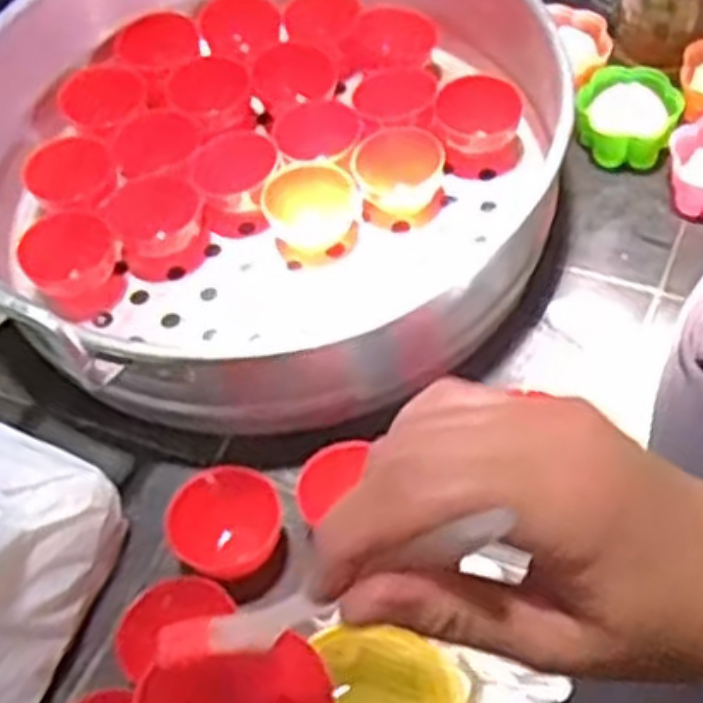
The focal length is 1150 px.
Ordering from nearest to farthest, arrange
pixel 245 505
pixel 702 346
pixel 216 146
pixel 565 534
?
pixel 565 534, pixel 702 346, pixel 245 505, pixel 216 146

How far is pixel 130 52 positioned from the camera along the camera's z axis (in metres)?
0.795

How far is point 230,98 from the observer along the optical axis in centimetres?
78.7

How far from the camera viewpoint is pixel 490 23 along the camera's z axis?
2.485 feet

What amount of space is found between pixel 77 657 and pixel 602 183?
419 millimetres

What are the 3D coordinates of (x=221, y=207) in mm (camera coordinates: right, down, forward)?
(-80, -90, 726)

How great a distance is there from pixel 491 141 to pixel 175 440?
0.278 m

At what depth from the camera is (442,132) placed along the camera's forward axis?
0.721 metres

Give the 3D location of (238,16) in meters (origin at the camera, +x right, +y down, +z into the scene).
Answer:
(-0.078, -0.234, 0.812)

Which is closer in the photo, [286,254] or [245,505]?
[245,505]

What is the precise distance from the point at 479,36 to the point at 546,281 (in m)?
0.193

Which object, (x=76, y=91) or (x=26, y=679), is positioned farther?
(x=76, y=91)

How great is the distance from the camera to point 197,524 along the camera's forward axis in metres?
0.580

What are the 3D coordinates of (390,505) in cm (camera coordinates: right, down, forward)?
(0.9, 3.5, 25.9)

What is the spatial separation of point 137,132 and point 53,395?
0.634 ft

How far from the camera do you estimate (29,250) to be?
0.701 meters

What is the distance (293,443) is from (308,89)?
26.4 cm

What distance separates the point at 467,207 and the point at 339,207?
82mm

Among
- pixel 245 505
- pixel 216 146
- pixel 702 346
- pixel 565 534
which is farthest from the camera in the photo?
pixel 216 146

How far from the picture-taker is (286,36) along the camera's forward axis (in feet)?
2.571

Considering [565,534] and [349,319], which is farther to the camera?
[349,319]

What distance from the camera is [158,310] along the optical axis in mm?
709

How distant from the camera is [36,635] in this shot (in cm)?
56.1
